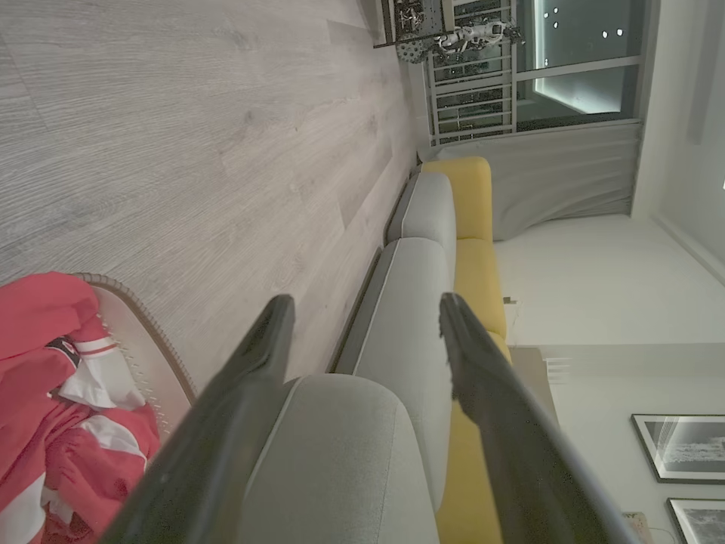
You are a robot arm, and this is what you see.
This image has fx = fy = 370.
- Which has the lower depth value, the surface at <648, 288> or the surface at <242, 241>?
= surface at <242, 241>
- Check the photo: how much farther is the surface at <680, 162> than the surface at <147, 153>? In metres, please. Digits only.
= 2.53
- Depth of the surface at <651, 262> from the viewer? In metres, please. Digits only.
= 2.92
